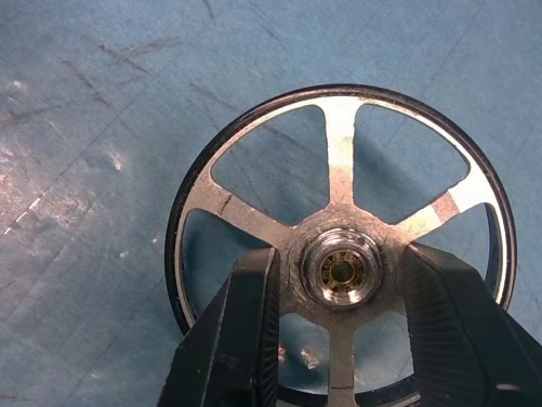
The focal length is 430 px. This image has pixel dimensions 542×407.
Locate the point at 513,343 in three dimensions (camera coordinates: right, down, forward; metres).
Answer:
(0.037, 0.021, 0.063)

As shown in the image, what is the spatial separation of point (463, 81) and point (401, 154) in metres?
0.050

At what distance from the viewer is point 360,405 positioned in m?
0.100

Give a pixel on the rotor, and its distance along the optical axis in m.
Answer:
(341, 268), 0.095 m

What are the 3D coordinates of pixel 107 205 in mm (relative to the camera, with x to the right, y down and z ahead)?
(-48, 0, 127)

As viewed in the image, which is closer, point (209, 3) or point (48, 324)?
point (48, 324)

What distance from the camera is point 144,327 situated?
0.124 meters

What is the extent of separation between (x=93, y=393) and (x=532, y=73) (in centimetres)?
21.6

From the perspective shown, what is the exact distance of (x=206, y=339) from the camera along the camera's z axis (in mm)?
68

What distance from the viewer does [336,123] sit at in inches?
3.72

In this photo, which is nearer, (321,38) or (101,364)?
(101,364)

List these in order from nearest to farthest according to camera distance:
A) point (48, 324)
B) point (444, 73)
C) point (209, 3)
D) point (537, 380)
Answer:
point (537, 380), point (48, 324), point (209, 3), point (444, 73)

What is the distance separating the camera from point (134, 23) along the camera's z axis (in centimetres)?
13.8

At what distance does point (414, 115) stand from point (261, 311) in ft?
0.194

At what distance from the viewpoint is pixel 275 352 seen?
79mm

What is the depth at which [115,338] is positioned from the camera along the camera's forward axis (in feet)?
0.398

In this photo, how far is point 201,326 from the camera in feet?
0.233
